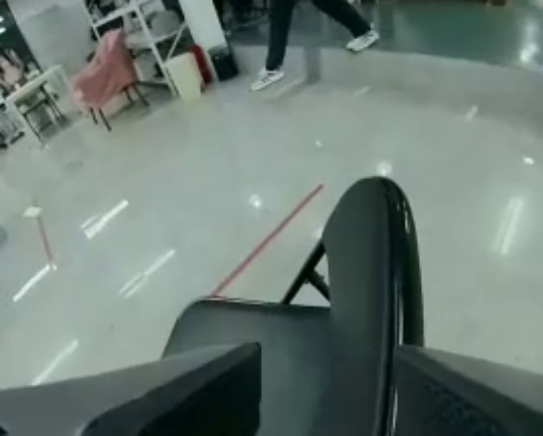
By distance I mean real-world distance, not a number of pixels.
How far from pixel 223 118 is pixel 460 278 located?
6.521 feet

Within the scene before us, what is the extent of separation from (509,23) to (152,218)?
9.669ft

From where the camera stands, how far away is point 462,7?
2.223 metres

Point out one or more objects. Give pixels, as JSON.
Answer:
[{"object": "backrest", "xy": [367, 293]}]

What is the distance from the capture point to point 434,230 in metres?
1.071

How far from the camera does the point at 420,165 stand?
1.326m

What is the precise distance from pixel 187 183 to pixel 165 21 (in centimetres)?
213.2

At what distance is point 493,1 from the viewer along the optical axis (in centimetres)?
212.9

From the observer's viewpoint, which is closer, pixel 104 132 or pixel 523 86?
pixel 523 86

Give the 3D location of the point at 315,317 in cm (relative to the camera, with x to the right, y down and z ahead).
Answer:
(8.0, 19.2, 57.3)

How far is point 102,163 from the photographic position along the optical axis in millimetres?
2455

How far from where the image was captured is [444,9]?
2.273 metres

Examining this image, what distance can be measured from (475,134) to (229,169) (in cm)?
137.7

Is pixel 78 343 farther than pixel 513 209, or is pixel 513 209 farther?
pixel 78 343

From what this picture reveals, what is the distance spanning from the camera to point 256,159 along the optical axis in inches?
69.71

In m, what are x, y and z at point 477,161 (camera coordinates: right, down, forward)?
(0.962, -0.262, 1.228)

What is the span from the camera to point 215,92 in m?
2.803

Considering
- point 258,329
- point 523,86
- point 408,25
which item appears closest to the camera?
point 258,329
